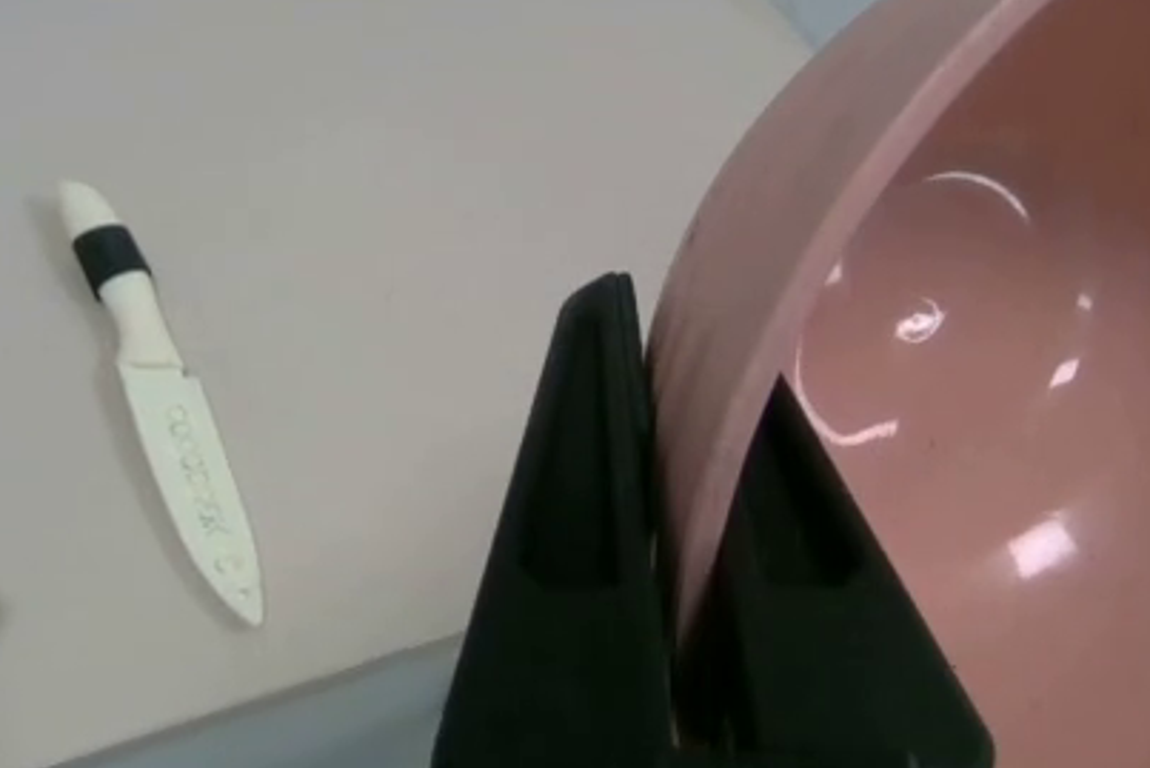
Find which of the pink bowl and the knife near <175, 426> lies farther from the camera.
knife
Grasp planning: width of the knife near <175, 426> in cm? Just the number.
2.5
